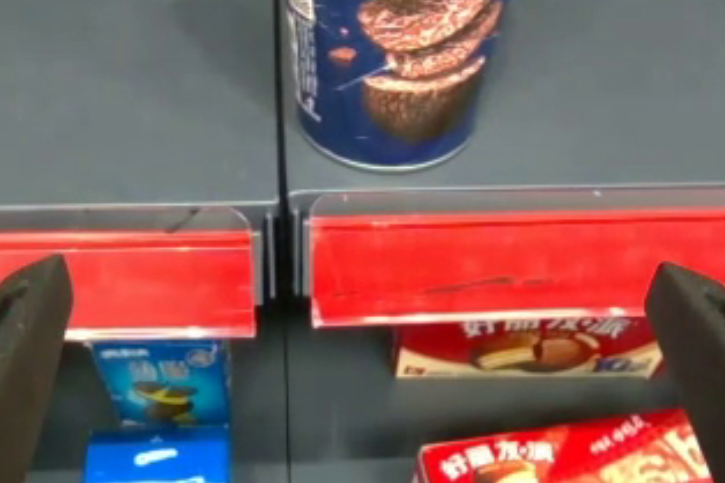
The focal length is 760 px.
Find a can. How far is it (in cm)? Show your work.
Pixel: (398, 49)
Endpoints: (289, 31), (497, 31)
Size in the image = 497 - 289 = 208 px
True size ~ 6.5 cm
Depth = focal length * true size / size in the image = 760 * 6.5 / 208 = 23.8 cm
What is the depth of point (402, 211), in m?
0.264
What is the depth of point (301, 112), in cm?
27.0
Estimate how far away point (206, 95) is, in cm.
28.4
